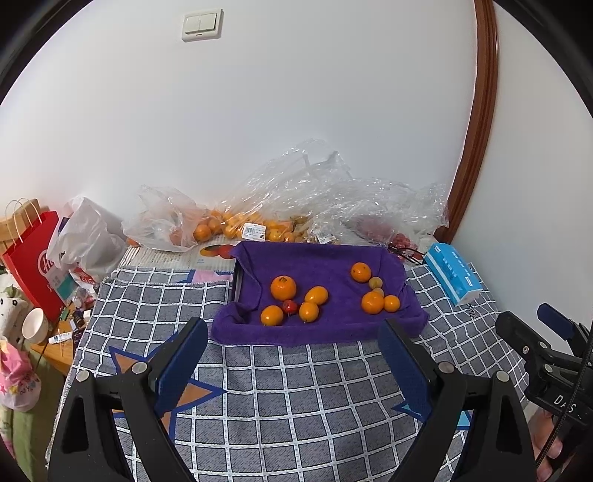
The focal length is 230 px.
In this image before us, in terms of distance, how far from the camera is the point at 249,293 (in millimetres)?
391

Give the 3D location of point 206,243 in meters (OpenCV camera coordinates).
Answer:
(-0.198, -0.033, 0.500)

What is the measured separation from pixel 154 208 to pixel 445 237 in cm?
86.6

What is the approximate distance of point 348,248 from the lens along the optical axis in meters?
0.48

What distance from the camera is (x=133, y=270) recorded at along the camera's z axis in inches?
15.25

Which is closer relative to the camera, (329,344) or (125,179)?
(329,344)

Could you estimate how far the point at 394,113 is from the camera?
0.46 m

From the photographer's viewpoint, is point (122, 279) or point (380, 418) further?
point (122, 279)

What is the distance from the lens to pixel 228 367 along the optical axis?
0.29m

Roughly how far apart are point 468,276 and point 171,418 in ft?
1.98

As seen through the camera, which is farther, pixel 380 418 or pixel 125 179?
pixel 125 179

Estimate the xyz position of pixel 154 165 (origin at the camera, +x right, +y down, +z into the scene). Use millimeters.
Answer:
(-344, -229, 462)

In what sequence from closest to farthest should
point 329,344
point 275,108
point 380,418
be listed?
point 380,418, point 329,344, point 275,108

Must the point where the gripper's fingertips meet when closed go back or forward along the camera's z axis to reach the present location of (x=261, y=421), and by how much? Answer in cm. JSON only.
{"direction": "forward", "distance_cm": 9.6}

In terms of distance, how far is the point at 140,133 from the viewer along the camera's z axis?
15.73 inches

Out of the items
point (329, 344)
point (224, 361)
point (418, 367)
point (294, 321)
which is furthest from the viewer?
point (294, 321)

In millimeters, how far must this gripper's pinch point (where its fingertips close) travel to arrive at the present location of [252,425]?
199

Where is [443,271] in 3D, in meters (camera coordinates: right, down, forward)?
(0.349, 0.033, 0.444)

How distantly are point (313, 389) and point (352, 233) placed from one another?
1.147 feet

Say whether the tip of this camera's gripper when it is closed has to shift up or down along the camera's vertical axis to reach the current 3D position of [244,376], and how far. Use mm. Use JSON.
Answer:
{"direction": "down", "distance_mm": 128}

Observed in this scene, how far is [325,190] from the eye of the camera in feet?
1.62

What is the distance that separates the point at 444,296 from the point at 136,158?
803mm

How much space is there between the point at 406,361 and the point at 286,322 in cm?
29.3

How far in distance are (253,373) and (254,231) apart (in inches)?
12.19

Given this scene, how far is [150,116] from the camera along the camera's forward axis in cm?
38.2

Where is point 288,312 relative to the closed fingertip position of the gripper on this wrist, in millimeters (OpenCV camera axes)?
(-6, 53, 228)

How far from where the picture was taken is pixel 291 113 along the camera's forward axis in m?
0.44
